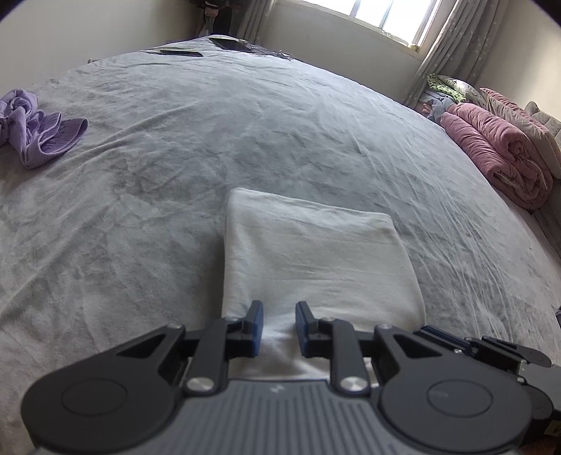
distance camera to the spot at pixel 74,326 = 5.1 inches
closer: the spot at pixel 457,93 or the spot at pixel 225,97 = the spot at pixel 225,97
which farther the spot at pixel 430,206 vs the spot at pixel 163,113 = the spot at pixel 430,206
